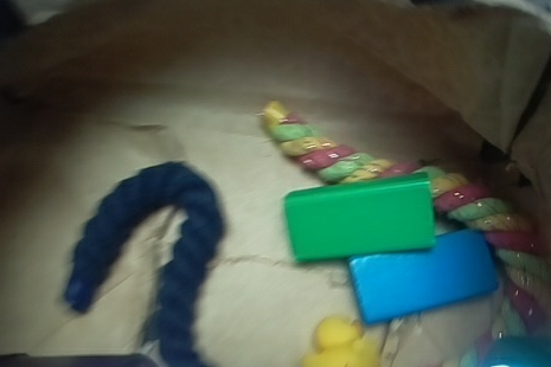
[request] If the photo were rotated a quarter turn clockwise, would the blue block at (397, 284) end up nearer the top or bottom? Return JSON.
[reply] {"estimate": "bottom"}
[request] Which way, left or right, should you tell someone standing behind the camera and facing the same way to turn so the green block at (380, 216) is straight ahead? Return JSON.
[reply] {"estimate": "right"}
